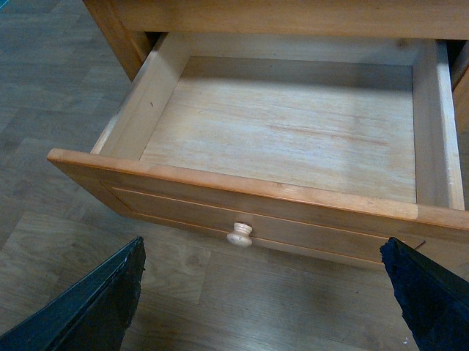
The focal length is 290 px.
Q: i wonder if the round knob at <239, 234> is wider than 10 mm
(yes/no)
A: Yes.
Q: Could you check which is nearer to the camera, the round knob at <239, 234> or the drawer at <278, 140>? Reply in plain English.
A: The round knob is closer.
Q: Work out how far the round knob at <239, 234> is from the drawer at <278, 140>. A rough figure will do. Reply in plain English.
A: Best guess: 146 mm.
